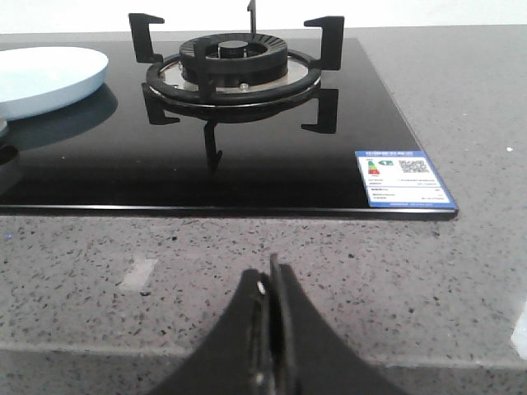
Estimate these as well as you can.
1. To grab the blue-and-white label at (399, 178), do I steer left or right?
Right, judging by the image.
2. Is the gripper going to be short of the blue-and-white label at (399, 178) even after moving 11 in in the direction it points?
Nope.
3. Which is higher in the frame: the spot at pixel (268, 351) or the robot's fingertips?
The robot's fingertips are higher in the frame.
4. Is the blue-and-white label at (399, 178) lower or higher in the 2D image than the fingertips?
The blue-and-white label at (399, 178) is higher in the 2D image.
